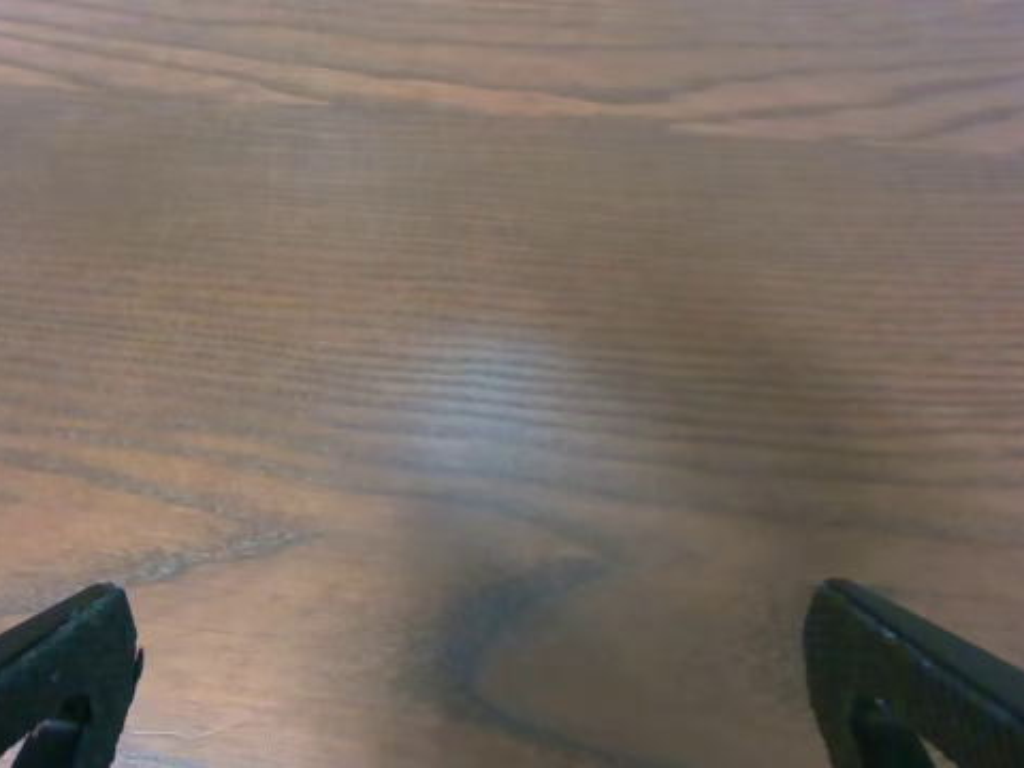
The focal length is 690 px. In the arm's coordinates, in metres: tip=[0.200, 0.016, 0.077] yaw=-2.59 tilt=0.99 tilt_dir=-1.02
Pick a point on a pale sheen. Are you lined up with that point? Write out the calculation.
Pale sheen: at (487, 395)
Where the gripper would land if lowered vertically: (458, 714)
Gap right in the picture ≈ 0.009 m
Gap up in the picture ≈ 0.091 m
Picture right, in the arm's axes = (cos(yaw), sin(yaw)) = (cos(-2.59), sin(-2.59)) = (-0.852, -0.524)
Picture up, in the arm's axes = (-sin(yaw), cos(yaw)) = (0.524, -0.852)
Move = gap right × picture right + gap up × picture up = 0.009 × (-0.852, -0.524) + 0.091 × (0.524, -0.852) = (0.040, -0.082) m
New position = tip + move = (0.200, 0.016) + (0.040, -0.082) = (0.240, -0.066) m
Length of the move = √(0.040² + (-0.082)²) = 0.091 m
Lined up (within 0.02 m)? 0.091 ≥ 0.02, so no
